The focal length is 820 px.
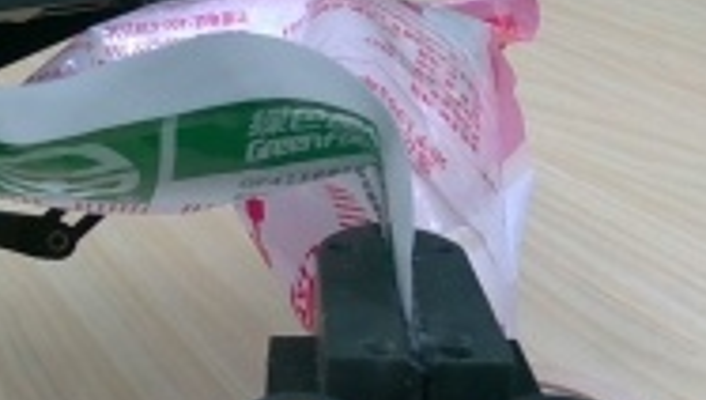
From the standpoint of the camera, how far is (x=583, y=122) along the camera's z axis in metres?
0.410

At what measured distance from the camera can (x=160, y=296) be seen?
346 millimetres

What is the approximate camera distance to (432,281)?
0.096 m

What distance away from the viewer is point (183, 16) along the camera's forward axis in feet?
0.606

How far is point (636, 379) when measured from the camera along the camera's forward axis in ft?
0.953

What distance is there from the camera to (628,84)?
0.430 meters

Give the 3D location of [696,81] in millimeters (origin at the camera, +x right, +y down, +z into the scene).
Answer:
(173, -60, 426)

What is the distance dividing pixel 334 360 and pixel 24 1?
15.4 centimetres

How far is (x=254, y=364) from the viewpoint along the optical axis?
31.3 centimetres

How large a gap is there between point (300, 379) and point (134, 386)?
0.240 meters

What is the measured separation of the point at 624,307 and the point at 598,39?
0.203 m

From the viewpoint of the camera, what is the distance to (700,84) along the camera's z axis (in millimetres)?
424

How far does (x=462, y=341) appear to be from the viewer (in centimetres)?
8.3

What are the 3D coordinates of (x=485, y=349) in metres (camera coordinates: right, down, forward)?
(0.013, 0.015, 0.082)

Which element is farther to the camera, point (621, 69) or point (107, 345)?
point (621, 69)

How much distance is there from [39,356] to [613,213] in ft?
0.813

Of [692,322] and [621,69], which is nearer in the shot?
[692,322]

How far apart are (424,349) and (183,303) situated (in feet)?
0.894

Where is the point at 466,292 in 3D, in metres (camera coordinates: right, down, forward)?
(0.013, 0.011, 0.093)

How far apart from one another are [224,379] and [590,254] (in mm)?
156
